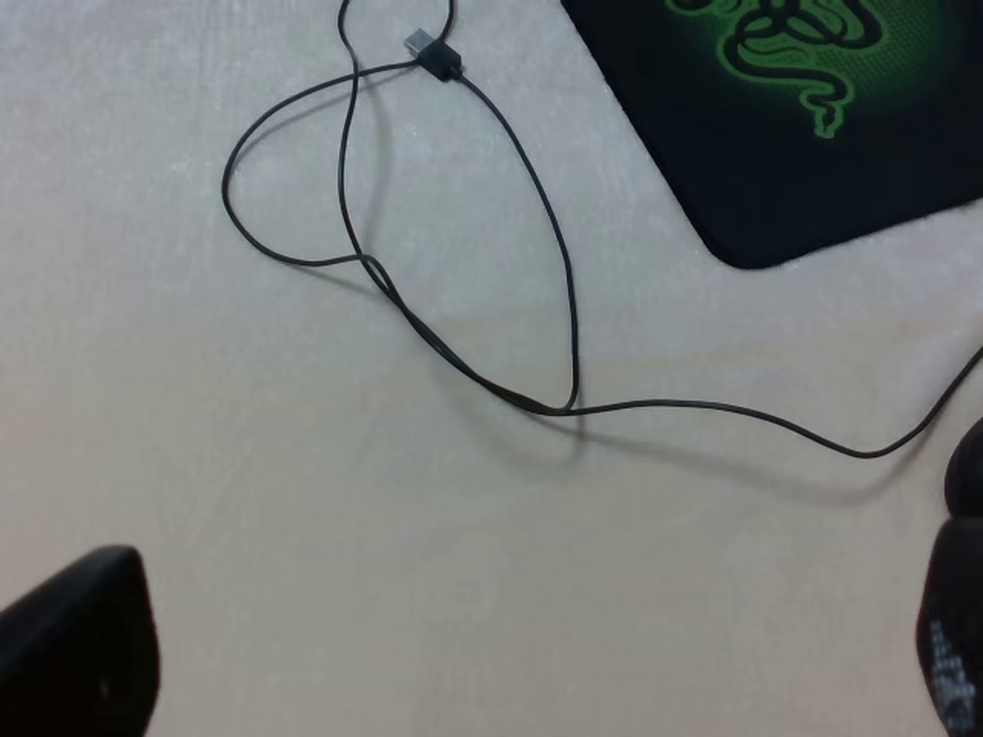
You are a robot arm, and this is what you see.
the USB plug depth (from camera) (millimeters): 471
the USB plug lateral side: left
